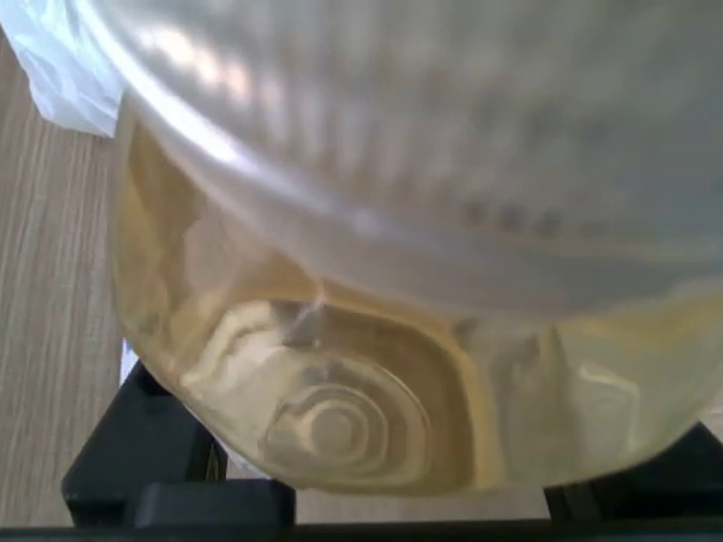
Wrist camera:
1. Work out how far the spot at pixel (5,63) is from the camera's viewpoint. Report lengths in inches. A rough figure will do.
11 inches from the camera.
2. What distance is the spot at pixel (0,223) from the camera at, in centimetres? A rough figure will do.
It's about 24 centimetres away.
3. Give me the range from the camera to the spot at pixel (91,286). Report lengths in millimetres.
Its depth is about 245 millimetres.
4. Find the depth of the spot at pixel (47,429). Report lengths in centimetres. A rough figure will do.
That's 21 centimetres.
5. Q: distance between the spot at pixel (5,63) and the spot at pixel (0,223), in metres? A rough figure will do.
Looks like 0.11 metres.
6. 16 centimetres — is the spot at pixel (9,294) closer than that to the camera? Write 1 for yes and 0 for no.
0
